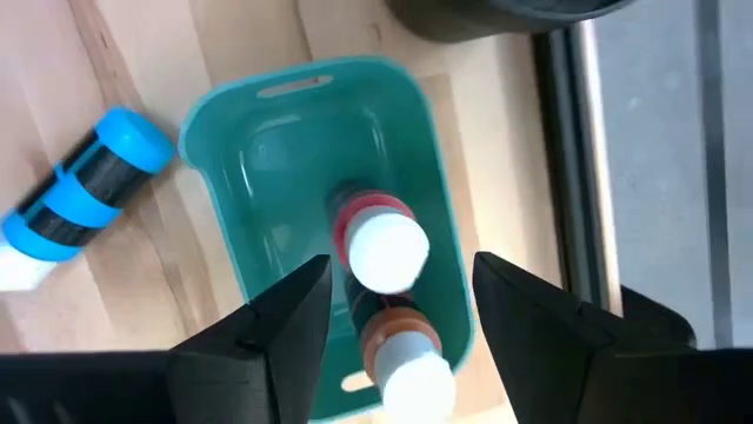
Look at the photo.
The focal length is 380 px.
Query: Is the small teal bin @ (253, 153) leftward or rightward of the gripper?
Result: Left.
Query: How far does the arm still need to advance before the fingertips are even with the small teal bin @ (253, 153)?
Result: Approx. 111mm.
